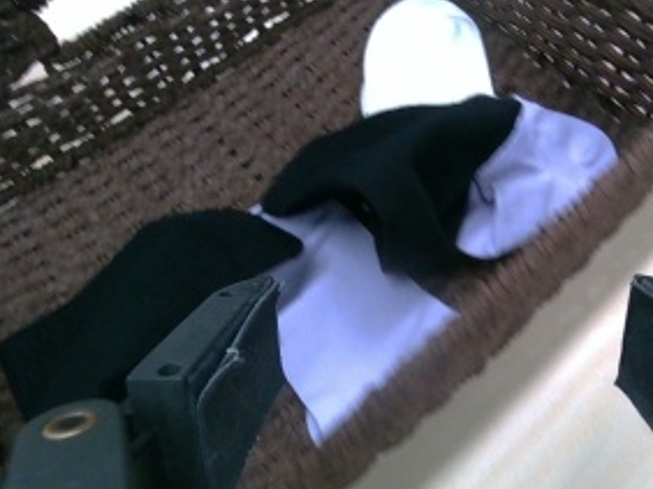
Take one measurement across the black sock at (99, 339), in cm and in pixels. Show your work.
Physical span ≈ 13.7 cm
Opposite edges: (17, 406), (251, 216)
Span in pixels = sqrt((251 - 17)^2 + (406 - 216)^2) = 301 px
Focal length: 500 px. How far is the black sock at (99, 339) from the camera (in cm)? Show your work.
Distance from the camera = focal length * physical span / span in pixels = 500 * 13.7 / 301 = 22.8 cm
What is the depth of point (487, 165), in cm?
26.3
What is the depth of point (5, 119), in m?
0.258
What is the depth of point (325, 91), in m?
0.320
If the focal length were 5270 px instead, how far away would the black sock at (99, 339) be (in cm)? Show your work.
Distance from the camera = focal length * physical span / span in pixels = 5270 * 13.7 / 301 = 239.9 cm
